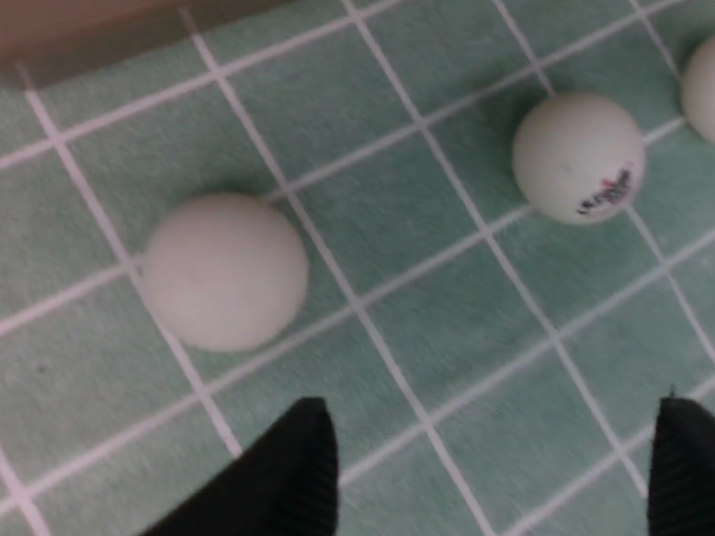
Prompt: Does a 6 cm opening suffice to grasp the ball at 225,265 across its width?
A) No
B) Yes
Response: B

